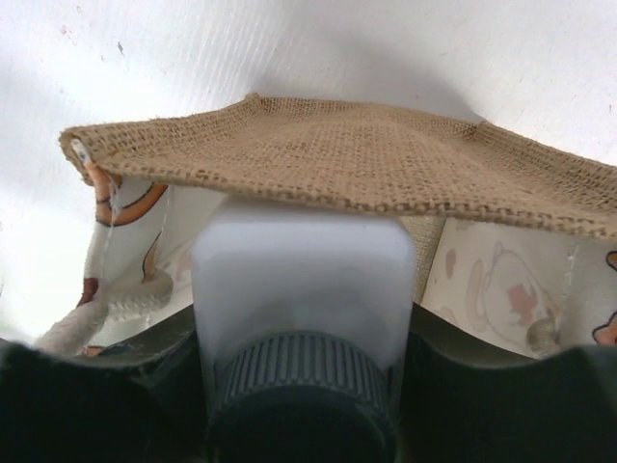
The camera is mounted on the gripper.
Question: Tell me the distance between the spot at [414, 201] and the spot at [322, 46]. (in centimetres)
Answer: about 15.9 centimetres

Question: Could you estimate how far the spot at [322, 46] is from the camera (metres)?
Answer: about 0.202 metres

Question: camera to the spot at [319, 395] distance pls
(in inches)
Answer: about 2.5 inches

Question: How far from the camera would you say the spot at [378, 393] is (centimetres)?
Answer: about 6.9 centimetres

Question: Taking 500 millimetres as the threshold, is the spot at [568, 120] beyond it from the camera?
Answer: nope

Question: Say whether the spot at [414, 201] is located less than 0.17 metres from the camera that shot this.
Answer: yep

